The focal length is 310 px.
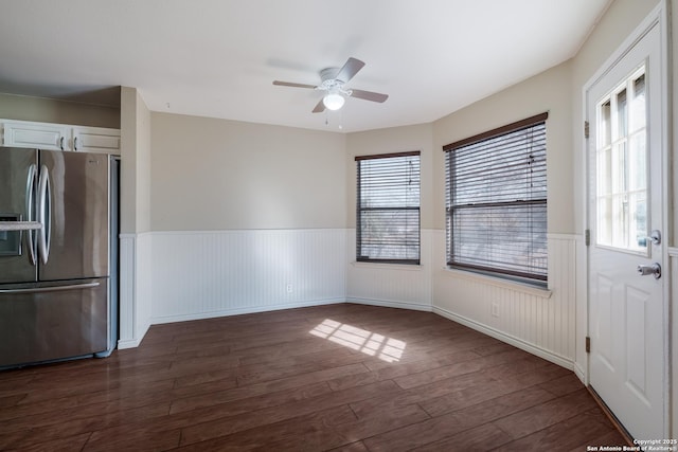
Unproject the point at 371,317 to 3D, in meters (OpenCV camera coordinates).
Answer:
(0.40, 1.12, 3.78)

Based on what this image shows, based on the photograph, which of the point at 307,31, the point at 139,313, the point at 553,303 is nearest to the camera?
the point at 307,31

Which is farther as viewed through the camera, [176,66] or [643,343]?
[176,66]

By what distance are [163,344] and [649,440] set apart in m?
3.53

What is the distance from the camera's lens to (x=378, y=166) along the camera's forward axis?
429 cm

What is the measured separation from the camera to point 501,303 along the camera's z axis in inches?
119

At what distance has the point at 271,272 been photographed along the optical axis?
411cm

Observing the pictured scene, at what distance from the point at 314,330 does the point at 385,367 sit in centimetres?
108

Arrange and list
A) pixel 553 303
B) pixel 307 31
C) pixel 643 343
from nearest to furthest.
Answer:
pixel 643 343, pixel 307 31, pixel 553 303

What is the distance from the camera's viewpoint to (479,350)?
279 cm

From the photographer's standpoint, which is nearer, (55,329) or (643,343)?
(643,343)

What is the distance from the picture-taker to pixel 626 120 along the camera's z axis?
1711 mm

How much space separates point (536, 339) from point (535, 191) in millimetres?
1311

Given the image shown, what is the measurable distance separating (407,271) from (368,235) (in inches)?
29.3

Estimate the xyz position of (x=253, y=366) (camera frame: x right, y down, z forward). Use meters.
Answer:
(-0.70, 1.16, 2.52)

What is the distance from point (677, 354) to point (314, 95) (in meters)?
3.13

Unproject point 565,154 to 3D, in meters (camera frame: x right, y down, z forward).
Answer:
(1.80, -0.57, 2.44)

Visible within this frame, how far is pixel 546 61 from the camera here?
96.7 inches

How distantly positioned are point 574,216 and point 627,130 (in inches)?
32.9

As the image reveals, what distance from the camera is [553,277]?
100 inches

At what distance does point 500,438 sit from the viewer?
5.48 feet

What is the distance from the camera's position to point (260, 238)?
159 inches
